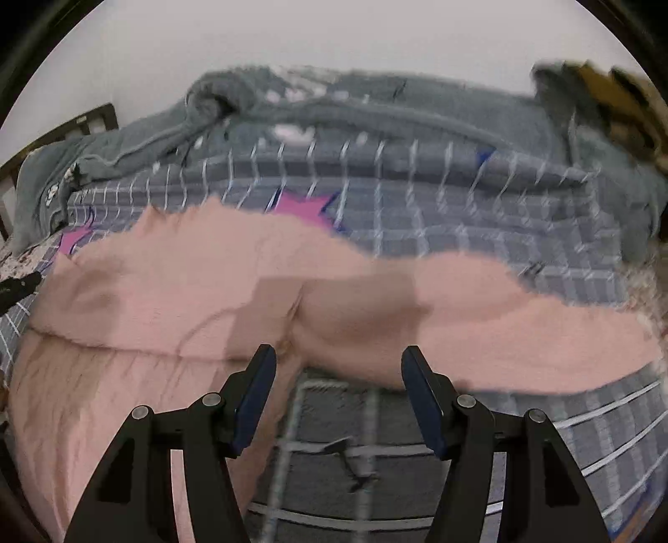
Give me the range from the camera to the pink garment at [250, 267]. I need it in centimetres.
approximately 21.4 centimetres
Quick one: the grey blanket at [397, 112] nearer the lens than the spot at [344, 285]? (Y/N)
N
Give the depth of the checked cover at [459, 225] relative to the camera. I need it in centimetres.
approximately 25.2 centimetres
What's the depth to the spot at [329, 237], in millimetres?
approximately 245 millimetres
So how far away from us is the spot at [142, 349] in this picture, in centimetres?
approximately 14.6 centimetres
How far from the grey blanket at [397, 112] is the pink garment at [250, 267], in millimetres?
approximately 280 millimetres
